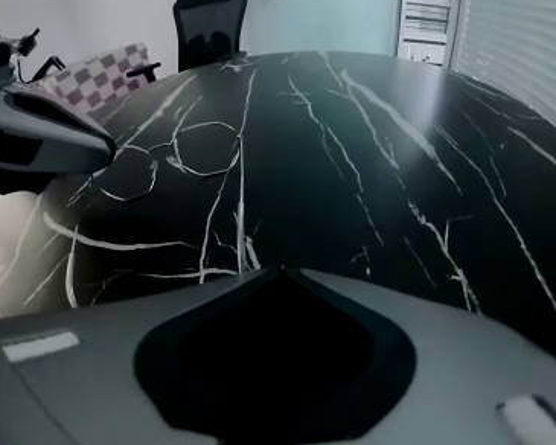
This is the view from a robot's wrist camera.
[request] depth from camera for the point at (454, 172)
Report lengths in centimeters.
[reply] around 15.8cm
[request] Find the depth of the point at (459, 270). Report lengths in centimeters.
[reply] around 11.4cm
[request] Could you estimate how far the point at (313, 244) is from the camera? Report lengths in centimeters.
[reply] around 14.2cm
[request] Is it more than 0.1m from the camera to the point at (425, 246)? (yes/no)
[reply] yes
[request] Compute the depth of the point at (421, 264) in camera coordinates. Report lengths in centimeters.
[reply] around 12.2cm
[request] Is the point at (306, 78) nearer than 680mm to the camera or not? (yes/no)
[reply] yes
